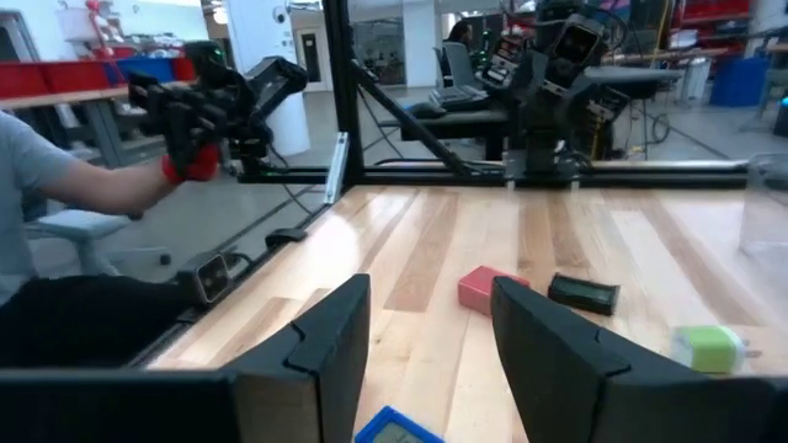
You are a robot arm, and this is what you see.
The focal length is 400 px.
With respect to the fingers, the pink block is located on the right.
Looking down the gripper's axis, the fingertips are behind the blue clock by 108 millimetres.
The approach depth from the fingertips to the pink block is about 255 millimetres.
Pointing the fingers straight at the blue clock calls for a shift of 17 millimetres left and 167 millimetres down.
